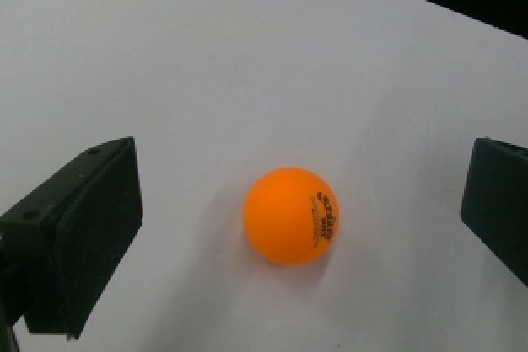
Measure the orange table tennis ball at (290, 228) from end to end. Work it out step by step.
Actual span: about 3.7 cm
Endpoints: (290, 167), (290, 263)
Span in pixels = 263 - 167 = 96 px
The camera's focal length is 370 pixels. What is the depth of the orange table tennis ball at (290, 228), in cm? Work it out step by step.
Distance from the camera = focal length * actual span / span in pixels = 370 * 3.7 / 96 = 14.3 cm
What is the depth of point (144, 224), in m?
0.163
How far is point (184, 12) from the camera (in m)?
0.249
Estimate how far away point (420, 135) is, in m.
0.214
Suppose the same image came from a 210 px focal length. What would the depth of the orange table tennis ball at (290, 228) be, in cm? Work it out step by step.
Distance from the camera = focal length * actual span / span in pixels = 210 * 3.7 / 96 = 8.1 cm
